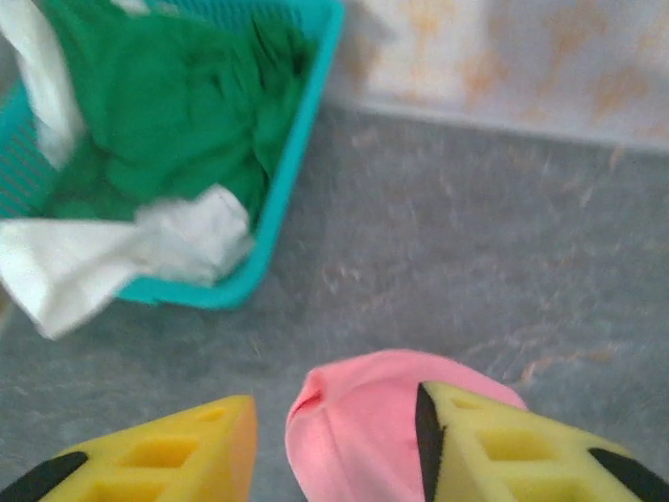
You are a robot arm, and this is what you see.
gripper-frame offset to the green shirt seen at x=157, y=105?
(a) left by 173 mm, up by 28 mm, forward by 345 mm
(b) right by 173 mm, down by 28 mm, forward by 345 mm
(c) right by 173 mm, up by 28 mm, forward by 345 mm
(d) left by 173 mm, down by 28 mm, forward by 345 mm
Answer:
a
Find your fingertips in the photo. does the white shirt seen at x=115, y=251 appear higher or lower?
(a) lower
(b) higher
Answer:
b
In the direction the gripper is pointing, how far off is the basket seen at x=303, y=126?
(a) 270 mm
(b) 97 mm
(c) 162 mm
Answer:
a
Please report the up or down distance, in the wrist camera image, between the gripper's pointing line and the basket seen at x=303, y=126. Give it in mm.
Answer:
up by 20 mm
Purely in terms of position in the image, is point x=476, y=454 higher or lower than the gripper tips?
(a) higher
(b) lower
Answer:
b
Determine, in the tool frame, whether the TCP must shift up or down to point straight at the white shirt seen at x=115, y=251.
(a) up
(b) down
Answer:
b
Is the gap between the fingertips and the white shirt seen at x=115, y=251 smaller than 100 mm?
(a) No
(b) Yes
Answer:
a
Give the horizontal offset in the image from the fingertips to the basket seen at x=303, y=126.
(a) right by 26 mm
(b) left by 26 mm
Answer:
b
